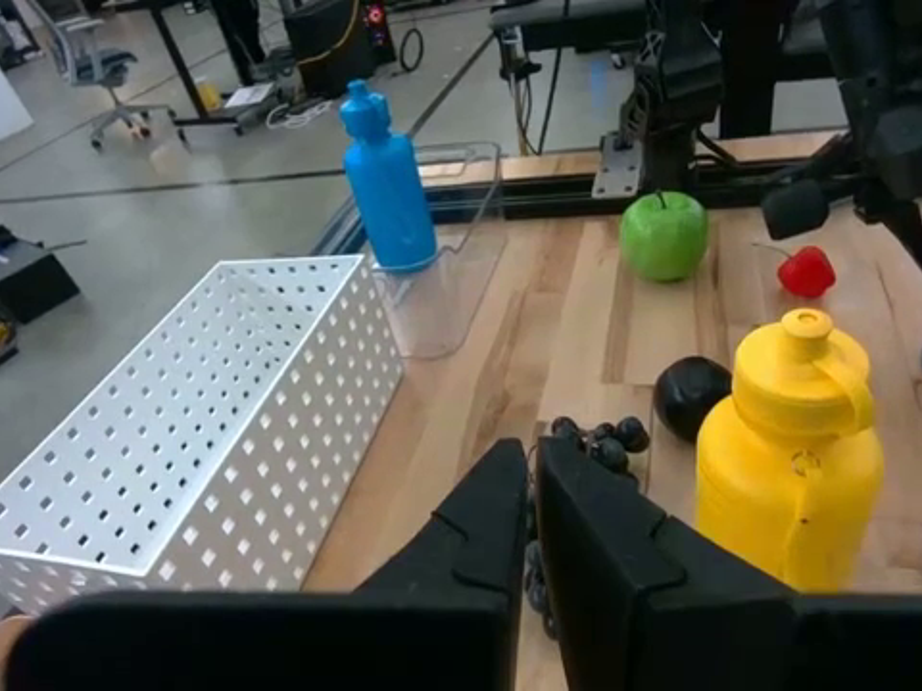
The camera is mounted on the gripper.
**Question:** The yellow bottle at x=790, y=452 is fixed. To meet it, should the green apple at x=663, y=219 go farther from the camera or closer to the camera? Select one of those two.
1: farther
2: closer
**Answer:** 2

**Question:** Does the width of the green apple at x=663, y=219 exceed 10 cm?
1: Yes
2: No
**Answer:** 2

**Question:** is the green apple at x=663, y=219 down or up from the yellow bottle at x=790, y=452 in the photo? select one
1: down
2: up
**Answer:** 2

